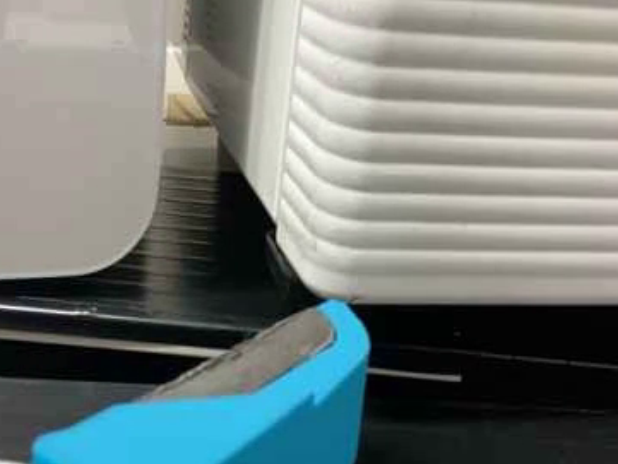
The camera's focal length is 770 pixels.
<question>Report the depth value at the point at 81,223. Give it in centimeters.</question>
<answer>It's roughly 25.6cm from the lens.</answer>
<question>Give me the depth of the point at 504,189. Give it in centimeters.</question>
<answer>About 22.5cm.</answer>
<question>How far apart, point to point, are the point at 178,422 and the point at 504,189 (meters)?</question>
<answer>Close to 0.153m.</answer>
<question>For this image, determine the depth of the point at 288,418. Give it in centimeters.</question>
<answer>Approximately 10.0cm.</answer>
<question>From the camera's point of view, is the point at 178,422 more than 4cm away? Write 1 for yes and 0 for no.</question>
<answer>1</answer>
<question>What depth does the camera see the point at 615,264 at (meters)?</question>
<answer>Looks like 0.243m.</answer>
